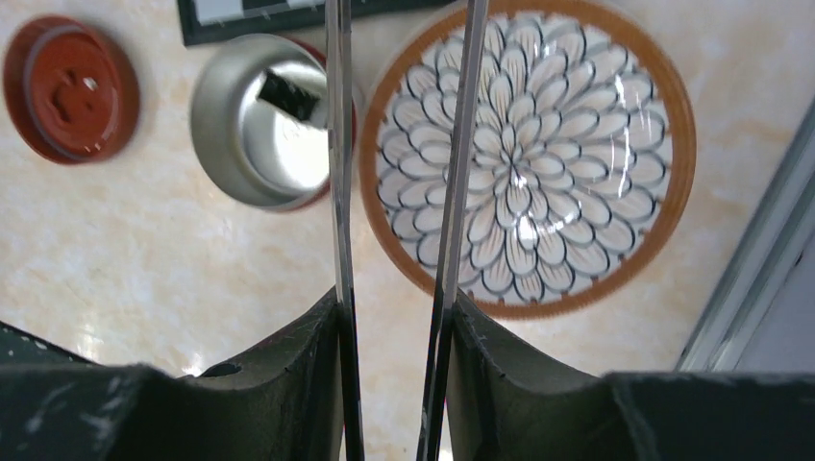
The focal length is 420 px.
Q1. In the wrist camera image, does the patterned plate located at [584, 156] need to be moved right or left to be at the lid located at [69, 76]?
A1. Left.

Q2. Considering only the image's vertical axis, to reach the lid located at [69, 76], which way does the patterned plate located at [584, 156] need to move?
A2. Up.

